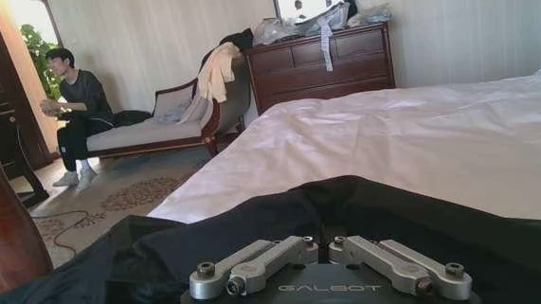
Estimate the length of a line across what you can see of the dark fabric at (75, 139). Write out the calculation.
Real span ≈ 43.9 cm
Edges: (62, 156), (93, 118)
Span in pixels = √((93 − 62)² + (156 − 118)²) = 49 px
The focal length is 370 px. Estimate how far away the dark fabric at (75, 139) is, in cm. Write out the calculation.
Depth = focal length × real span / span in pixels = 370 × 43.9 / 49 = 331.5 cm
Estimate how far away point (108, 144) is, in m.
3.360
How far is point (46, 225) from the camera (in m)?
2.560
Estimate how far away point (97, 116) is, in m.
3.536
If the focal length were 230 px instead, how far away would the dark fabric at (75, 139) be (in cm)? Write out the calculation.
Depth = focal length × real span / span in pixels = 230 × 43.9 / 49 = 206.1 cm
